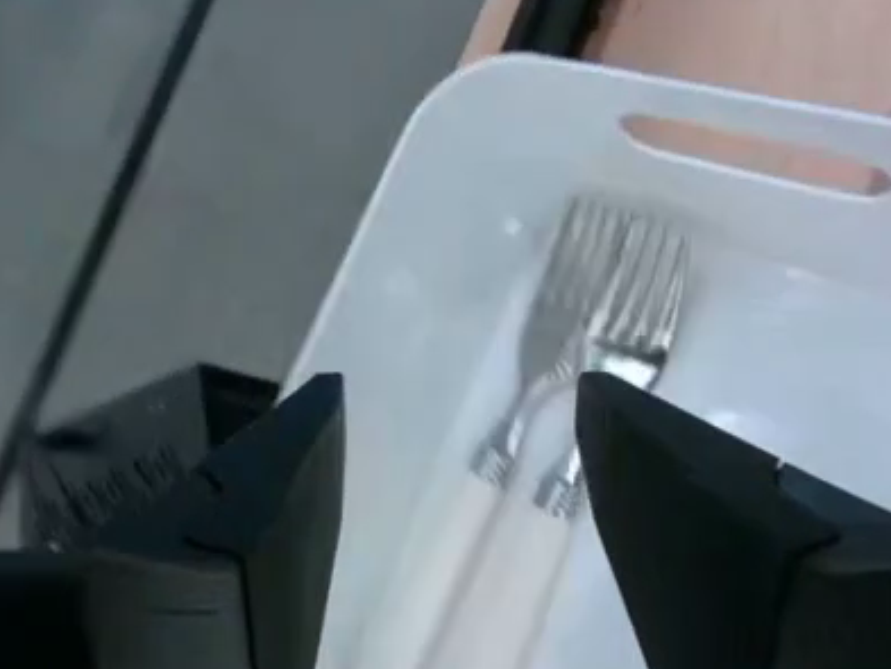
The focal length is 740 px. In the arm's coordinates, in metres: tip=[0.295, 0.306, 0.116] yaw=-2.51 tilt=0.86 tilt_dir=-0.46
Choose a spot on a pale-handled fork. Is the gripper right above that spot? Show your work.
Pale-handled fork: at (490, 633)
Spot straight below the gripper: (626, 483)
Error right in the image ≈ -0.042 m
Error up in the image ≈ -0.039 m
Image right, in the arm's axes = (cos(yaw), sin(yaw)) = (cos(-2.51), sin(-2.51)) = (-0.807, -0.590)
Image up, in the arm's axes = (-sin(yaw), cos(yaw)) = (0.590, -0.807)
Move = error right · image right + error up · image up = -0.042 · (-0.807, -0.590) + (-0.039) · (0.590, -0.807) = (0.011, 0.056) m
Goal = tip + move = (0.295, 0.306) + (0.011, 0.056) = (0.306, 0.362) m
Length of the move = √(0.011² + 0.056²) = 0.057 m
Lined up (within 0.02 m)? 0.057 ≥ 0.02, so no
